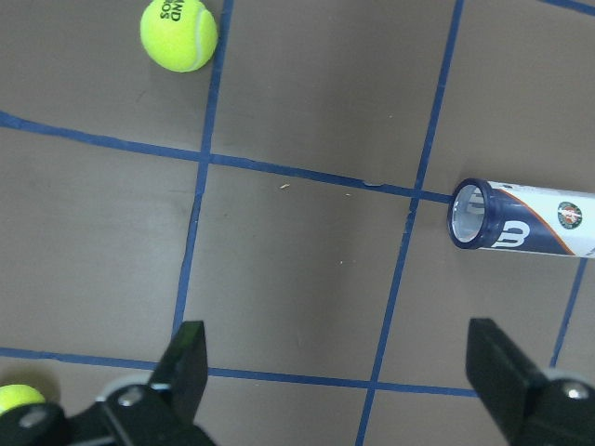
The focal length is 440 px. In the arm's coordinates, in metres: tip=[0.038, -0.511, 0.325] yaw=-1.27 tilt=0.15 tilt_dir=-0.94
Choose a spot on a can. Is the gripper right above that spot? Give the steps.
Can: at (493, 214)
Spot straight below the gripper: (280, 211)
Gap right in the picture ≈ 0.210 m
Gap up in the picture ≈ 0.000 m
Picture right, in the arm's axes = (cos(yaw), sin(yaw)) = (cos(-1.27), sin(-1.27)) = (0.296, -0.955)
Picture up, in the arm's axes = (-sin(yaw), cos(yaw)) = (0.955, 0.296)
Move = gap right · picture right + gap up · picture up = 0.210 · (0.296, -0.955) + 0.000 · (0.955, 0.296) = (0.062, -0.201) m
Goal = tip + move = (0.038, -0.511) + (0.062, -0.201) = (0.100, -0.712) m
Length of the move = √(0.062² + (-0.201)²) = 0.210 m
Lined up (within 0.02 m)? 0.210 ≥ 0.02, so no
